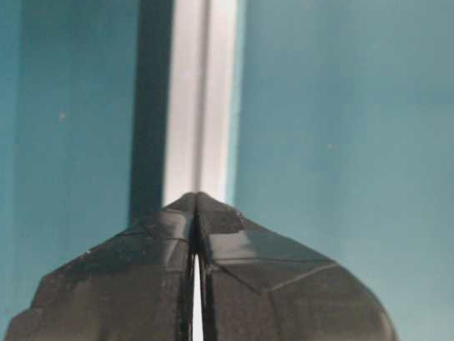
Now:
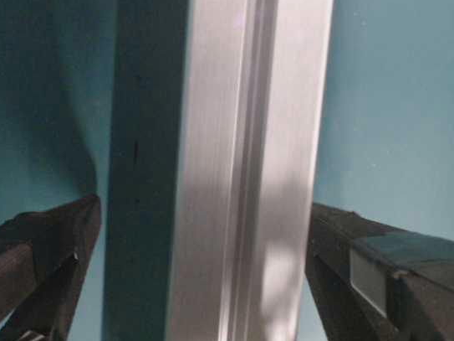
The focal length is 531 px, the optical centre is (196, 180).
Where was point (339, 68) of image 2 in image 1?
[255, 82]
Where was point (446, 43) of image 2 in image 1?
[313, 69]
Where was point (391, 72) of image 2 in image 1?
[283, 84]
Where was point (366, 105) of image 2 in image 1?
[271, 102]
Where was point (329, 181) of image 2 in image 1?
[251, 143]
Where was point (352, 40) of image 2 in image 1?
[261, 67]
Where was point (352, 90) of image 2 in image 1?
[263, 94]
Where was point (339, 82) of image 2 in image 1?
[255, 90]
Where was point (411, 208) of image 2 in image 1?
[298, 159]
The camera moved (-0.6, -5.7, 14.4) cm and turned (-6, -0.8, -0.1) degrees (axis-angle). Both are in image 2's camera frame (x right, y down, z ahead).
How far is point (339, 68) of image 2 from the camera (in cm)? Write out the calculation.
In image 1: (255, 82)
Lens distortion: small
Without the rotation = (255, 82) rotated by (6, 0.8, 0.1) degrees = (264, 23)
Parallax in x = 264 - 339 = -75 px
Pixels from centre = 264 - 196 = 68 px
Depth = (focal length * move right - pixels from centre * move ahead) / parallax = (531 * (-0.6) - 68 * 14.4) / (-75) = (-318.6 - 979.2) / (-75) = -1297.8 / (-75) = 17.3 cm
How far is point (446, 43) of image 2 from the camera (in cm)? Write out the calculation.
In image 1: (313, 69)
Lens distortion: small
Without the rotation = (313, 69) rotated by (6, 0.8, 0.1) degrees = (324, 9)
Parallax in x = 324 - 446 = -122 px
Pixels from centre = 324 - 196 = 128 px
Depth = (focal length * move right - pixels from centre * move ahead) / parallax = (531 * (-0.6) - 128 * 14.4) / (-122) = (-318.6 - 1843.2) / (-122) = -2161.8 / (-122) = 17.7 cm
